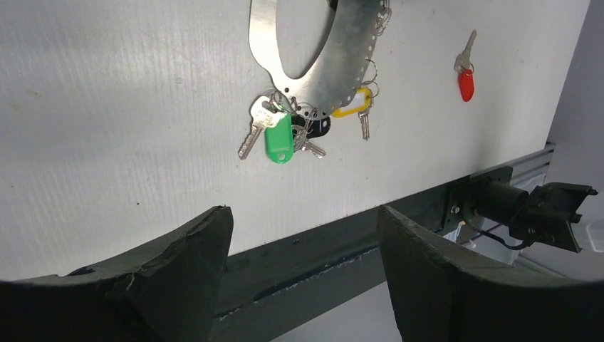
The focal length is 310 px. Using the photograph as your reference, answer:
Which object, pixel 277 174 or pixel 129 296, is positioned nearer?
pixel 129 296

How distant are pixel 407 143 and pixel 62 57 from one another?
0.324 m

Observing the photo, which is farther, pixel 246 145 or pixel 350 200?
pixel 350 200

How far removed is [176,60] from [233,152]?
0.077 metres

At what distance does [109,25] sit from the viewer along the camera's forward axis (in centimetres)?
17.6

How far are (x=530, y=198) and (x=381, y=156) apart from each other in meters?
0.254

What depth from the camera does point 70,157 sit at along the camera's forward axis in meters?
0.185

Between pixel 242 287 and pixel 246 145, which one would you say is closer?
pixel 246 145

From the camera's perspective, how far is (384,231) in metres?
0.135

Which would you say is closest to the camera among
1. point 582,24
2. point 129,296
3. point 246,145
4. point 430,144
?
point 129,296

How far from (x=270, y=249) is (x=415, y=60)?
24.9cm

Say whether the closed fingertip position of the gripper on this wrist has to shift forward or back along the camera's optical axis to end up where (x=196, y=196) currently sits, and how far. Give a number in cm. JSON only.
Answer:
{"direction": "forward", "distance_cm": 8.9}

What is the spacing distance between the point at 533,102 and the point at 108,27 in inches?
24.40

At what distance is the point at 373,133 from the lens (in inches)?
12.94

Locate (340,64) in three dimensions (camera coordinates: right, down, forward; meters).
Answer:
(0.030, -0.097, 0.273)

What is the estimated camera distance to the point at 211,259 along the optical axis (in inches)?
4.76

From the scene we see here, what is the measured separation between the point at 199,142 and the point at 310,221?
0.141 m

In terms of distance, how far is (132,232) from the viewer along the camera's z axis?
0.219m

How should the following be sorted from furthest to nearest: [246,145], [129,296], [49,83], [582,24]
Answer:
[582,24], [246,145], [49,83], [129,296]

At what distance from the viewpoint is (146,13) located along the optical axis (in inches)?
7.27

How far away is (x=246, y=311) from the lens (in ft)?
0.996

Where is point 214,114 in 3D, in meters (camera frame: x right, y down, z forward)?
(-0.067, -0.044, 0.227)

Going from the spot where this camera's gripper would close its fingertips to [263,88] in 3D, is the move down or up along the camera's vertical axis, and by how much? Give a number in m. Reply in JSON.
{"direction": "up", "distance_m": 0.085}

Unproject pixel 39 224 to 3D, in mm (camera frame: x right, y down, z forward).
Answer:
(-163, 30, 186)

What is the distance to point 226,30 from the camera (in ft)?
0.702

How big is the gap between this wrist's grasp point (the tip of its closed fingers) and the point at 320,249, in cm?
19.9

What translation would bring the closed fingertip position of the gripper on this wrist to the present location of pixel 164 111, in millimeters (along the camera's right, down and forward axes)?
(-94, -60, 58)
